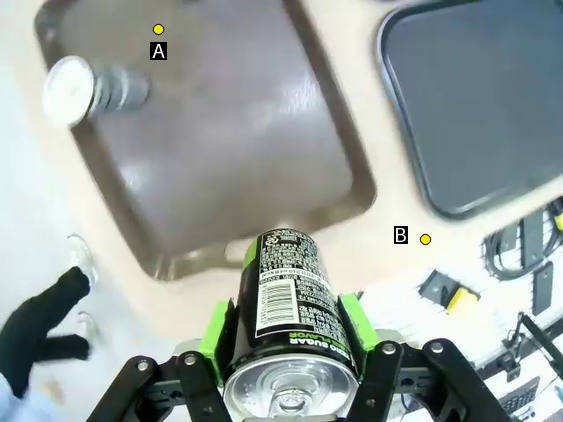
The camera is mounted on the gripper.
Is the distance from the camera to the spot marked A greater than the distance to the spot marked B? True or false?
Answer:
False
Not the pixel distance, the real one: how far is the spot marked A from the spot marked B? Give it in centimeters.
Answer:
39.5
